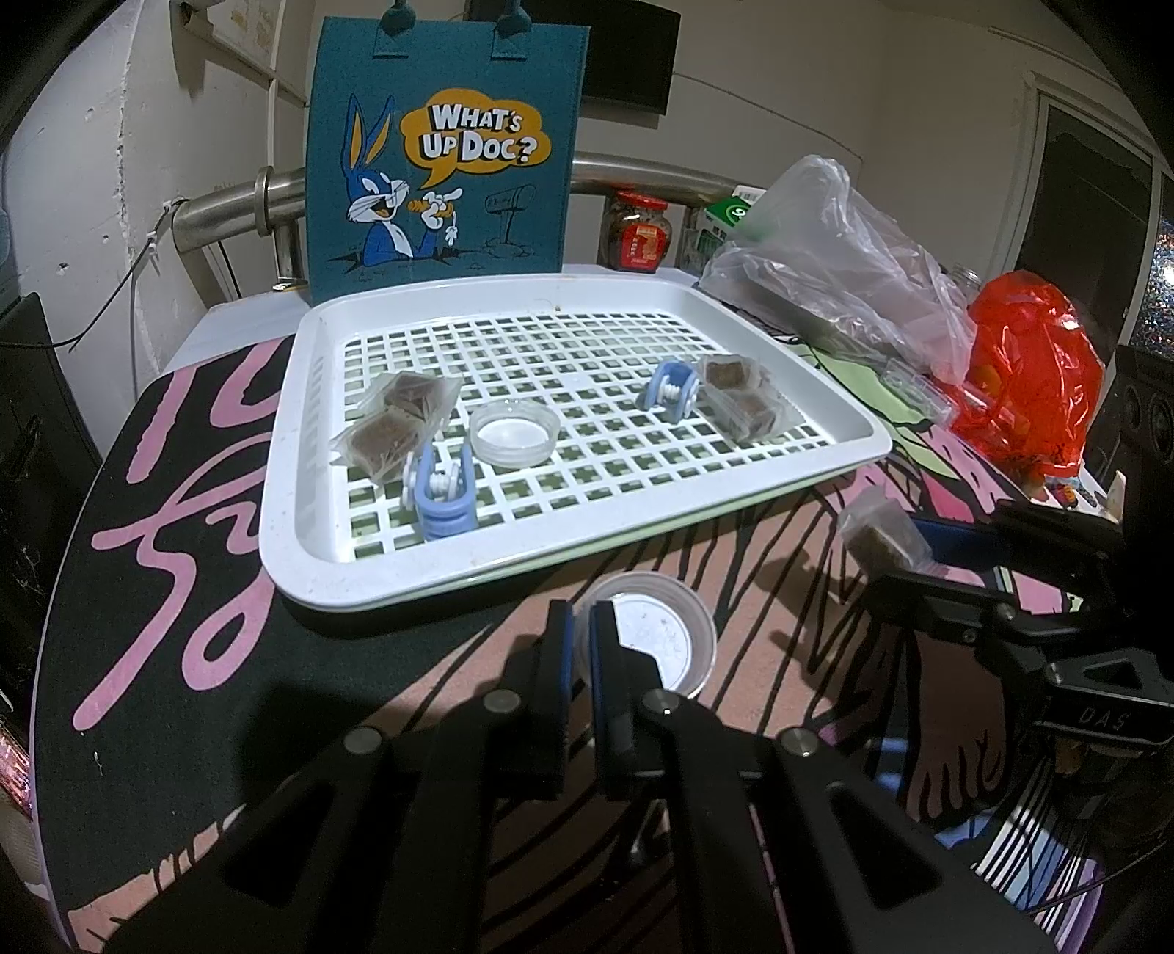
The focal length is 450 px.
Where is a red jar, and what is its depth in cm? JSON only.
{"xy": [637, 233], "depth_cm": 47.3}
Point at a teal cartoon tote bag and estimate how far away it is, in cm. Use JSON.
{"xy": [442, 130], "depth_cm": 29.7}
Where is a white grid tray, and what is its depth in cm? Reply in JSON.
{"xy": [569, 343], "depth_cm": 29.2}
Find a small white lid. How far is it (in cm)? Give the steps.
Pixel: (511, 432)
Endpoints: (469, 434), (558, 434)
Span in the image = 558 - 469 = 89 px
Physical span ~ 4.0 cm
Depth = focal length * physical span / span in the image = 450 * 4.0 / 89 = 20.2 cm
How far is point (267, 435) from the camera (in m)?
0.204
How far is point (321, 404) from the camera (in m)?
0.200
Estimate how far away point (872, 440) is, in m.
0.215
